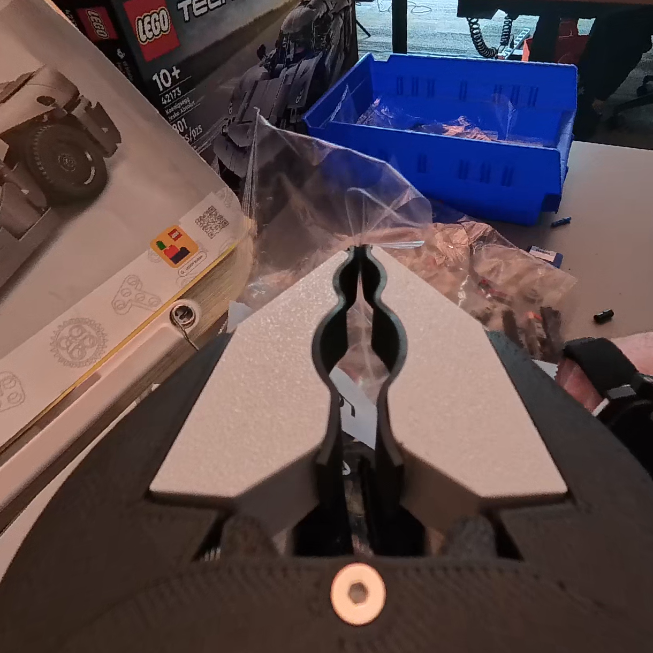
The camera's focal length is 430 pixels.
Prompt: what depth is the surface at (x=58, y=252) at
Response: 19.1 cm

Prompt: I want to know how far the surface at (x=58, y=252) is from the surface at (x=349, y=401).
Response: 19.0 cm

Prompt: What's the straight distance from the surface at (x=332, y=62) over to the surface at (x=631, y=50)?
Response: 151.8 cm

Prompt: Could you estimate how far the surface at (x=349, y=401) is from the camera?
Response: 30.3 cm

Prompt: what is distance of the surface at (x=148, y=454) to the camera
Response: 7.4 cm

